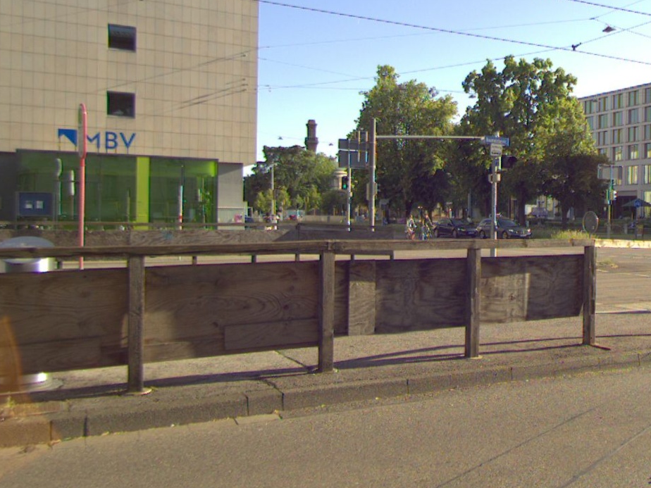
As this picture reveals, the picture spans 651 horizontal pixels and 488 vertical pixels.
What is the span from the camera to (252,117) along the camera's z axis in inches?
1595

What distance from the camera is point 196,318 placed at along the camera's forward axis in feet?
18.7

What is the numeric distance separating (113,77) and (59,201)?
789 cm

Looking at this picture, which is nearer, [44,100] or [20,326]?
[20,326]

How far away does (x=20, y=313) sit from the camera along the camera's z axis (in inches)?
207

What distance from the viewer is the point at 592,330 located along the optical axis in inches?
288

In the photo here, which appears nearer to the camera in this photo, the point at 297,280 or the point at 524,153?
the point at 297,280

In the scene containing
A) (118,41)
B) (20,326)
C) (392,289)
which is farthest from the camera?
(118,41)

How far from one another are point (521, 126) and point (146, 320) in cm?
5890

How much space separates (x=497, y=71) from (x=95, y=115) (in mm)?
40646

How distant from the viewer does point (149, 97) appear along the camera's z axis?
127 ft

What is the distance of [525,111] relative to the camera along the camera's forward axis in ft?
212

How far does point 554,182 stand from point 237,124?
29954mm

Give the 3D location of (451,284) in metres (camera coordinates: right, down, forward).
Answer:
(1.17, 0.37, 6.36)

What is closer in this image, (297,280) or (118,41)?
(297,280)

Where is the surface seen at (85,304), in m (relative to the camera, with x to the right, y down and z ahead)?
(-1.65, 0.40, 5.41)

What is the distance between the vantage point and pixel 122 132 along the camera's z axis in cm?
3848

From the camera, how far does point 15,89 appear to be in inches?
1453

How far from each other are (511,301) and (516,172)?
56380 mm

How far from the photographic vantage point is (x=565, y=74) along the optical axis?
63611mm

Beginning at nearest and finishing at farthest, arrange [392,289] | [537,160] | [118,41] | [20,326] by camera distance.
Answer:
[20,326] → [392,289] → [118,41] → [537,160]

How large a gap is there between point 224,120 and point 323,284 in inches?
1387

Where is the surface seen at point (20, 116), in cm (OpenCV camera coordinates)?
(-1439, -600, 3706)
